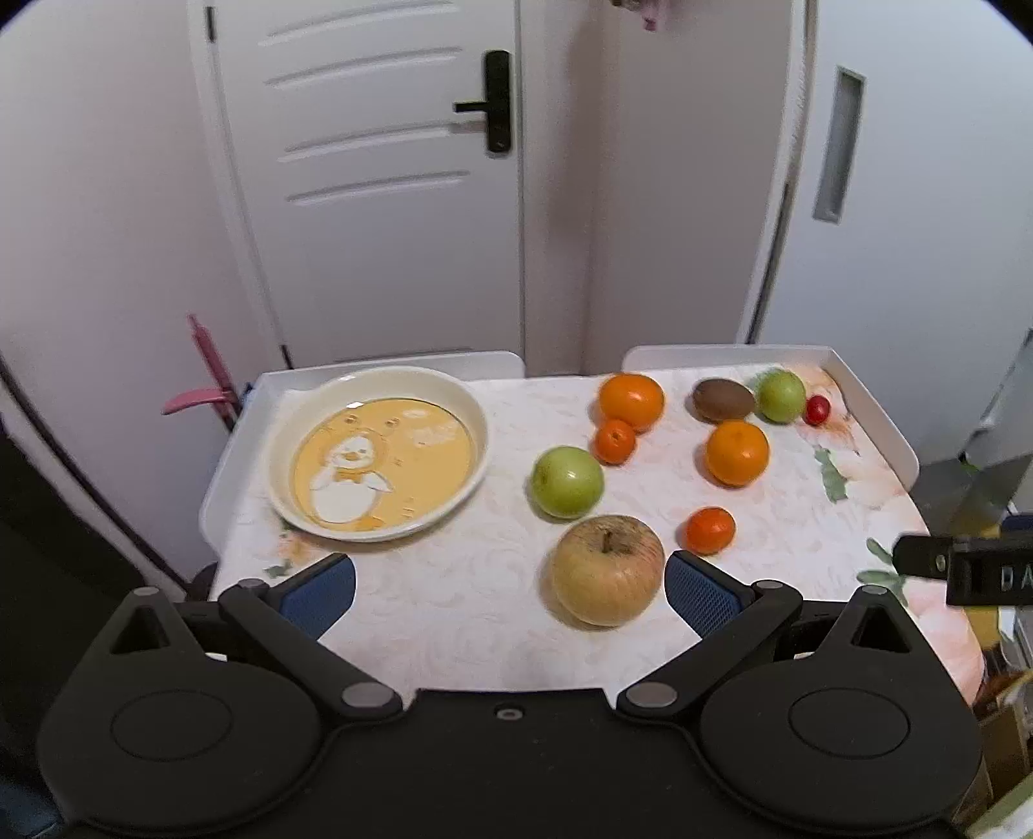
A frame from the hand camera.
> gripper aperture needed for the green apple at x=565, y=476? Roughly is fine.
2 inches.
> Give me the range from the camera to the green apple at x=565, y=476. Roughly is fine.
14 inches.
